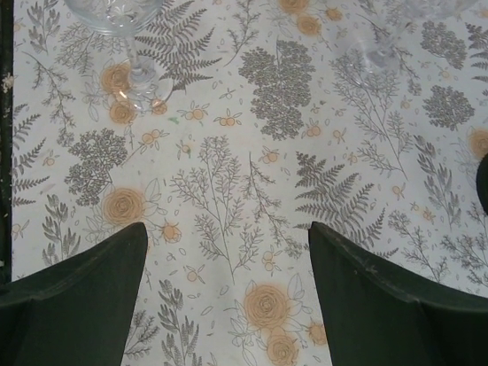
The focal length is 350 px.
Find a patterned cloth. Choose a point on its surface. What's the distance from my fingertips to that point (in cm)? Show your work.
Where the fingertips would meet: at (227, 231), depth ≈ 14.9 cm
Patterned cloth: at (267, 143), depth ≈ 38.2 cm
Ahead = object depth - fingertip depth = 38.2 - 14.9 = 23.3 cm
Right of the fingertips ≈ 4.1 cm
Down from the fingertips ≈ -6.7 cm
Total distance = √(ahead² + right² + down²) = √(23.3² + 4.1² + (-6.7)²) = 24.6 cm
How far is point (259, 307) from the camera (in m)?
0.335
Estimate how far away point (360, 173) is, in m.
0.380
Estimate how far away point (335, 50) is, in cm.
42.1
